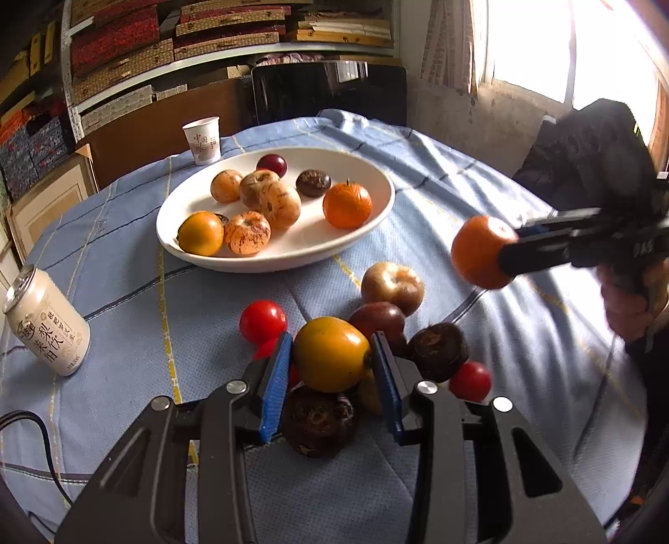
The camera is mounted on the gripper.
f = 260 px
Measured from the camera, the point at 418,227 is 25.7 centimeters away.
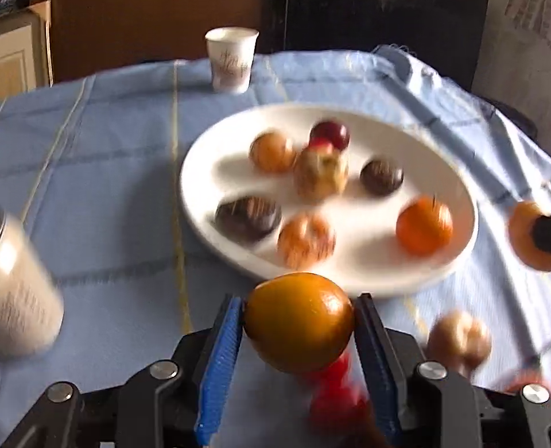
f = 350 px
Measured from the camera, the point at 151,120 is 41.4 centimeters away.
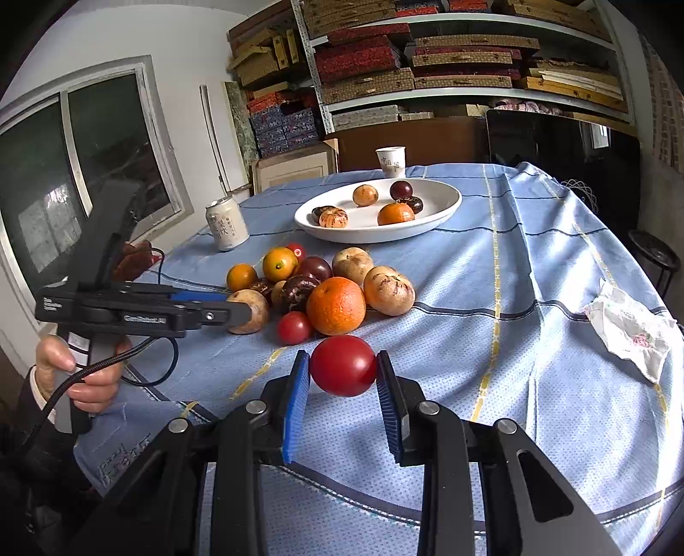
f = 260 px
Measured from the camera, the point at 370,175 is 69.0 centimeters away.
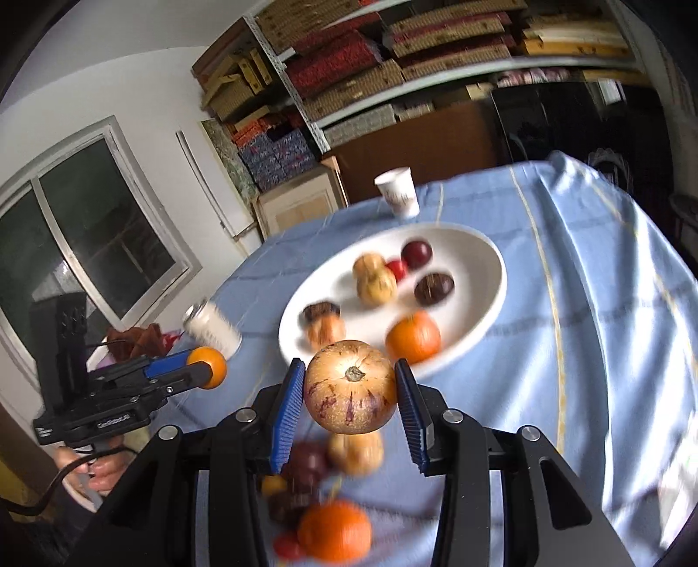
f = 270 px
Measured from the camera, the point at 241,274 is 65.4 centimeters away.
